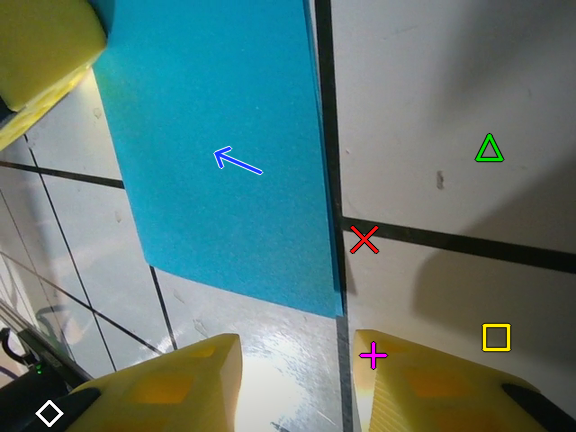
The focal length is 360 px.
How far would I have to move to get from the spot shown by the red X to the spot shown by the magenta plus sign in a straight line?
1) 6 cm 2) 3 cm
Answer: 2)
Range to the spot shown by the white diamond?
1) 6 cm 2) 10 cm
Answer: 1)
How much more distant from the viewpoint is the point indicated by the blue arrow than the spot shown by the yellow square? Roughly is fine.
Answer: 3 cm.
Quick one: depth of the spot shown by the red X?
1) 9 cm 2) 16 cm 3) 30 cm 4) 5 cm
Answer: 1)
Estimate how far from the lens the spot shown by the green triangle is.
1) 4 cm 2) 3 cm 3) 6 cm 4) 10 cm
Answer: 3)
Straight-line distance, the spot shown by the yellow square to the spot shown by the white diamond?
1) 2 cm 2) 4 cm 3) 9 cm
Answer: 3)
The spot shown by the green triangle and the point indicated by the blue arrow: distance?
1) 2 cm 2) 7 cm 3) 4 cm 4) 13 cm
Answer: 2)
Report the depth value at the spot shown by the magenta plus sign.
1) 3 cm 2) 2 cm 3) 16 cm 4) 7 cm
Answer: 4)
